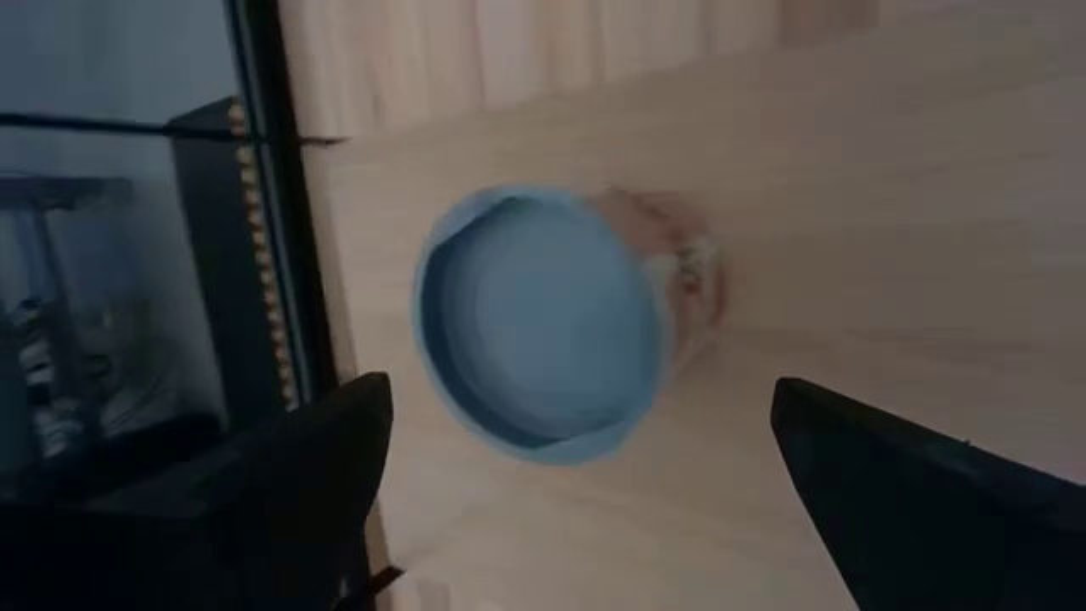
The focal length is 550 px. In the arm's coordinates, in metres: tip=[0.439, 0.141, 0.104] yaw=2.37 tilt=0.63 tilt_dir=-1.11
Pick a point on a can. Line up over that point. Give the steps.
Can: pixel (543, 323)
Going straight down, the gripper lands at: (615, 396)
Gap right in the picture ≈ -0.016 m
Gap up in the picture ≈ 0.015 m
Picture right, in the arm's axes = (cos(yaw), sin(yaw)) = (cos(2.37), sin(2.37)) = (-0.717, 0.697)
Picture up, in the arm's axes = (-sin(yaw), cos(yaw)) = (-0.697, -0.717)
Move = gap right × picture right + gap up × picture up = -0.016 × (-0.717, 0.697) + 0.015 × (-0.697, -0.717) = (0.001, -0.022) m
Goal = tip + move = (0.439, 0.141) + (0.001, -0.022) = (0.440, 0.119) m
Length of the move = √(0.001² + (-0.022)²) = 0.022 m
Lined up already (within 0.02 m)? 0.022 ≥ 0.02, so no
